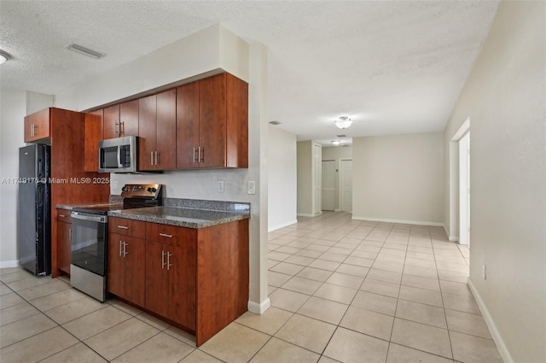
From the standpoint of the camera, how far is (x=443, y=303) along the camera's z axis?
2.63 m

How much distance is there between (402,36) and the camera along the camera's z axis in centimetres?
238

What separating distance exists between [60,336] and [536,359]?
10.4 feet

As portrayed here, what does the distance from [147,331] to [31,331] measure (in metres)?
0.96

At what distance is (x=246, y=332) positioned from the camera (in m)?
2.13

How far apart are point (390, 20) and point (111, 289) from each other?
3.58 m

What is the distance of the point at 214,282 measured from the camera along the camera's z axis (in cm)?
211

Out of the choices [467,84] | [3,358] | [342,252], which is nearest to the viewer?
[3,358]

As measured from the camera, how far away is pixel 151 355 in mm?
1839

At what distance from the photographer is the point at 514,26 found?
5.48ft

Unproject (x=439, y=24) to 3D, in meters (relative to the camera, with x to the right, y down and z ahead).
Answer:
(1.42, -1.34, 2.20)

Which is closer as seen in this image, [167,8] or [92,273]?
[167,8]

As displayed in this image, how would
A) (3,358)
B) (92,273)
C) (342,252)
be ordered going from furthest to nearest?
(342,252) → (92,273) → (3,358)

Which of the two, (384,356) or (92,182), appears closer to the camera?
(384,356)

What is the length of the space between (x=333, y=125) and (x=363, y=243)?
2814 mm

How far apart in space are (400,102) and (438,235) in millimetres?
3315

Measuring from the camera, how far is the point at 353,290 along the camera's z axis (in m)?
2.94

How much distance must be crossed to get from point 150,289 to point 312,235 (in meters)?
4.00

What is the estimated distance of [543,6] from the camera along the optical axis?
4.15 ft

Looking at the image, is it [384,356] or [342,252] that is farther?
[342,252]

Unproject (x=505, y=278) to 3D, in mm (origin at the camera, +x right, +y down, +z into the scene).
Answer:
(1649, 684, 1830)

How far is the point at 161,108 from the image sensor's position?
9.01 feet

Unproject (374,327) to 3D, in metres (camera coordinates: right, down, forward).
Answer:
(0.88, 1.25, 2.21)
